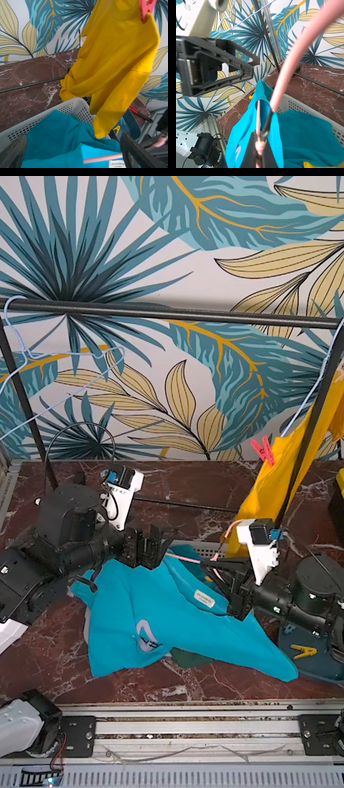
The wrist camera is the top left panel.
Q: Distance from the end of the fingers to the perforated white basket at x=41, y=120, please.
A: 257 millimeters
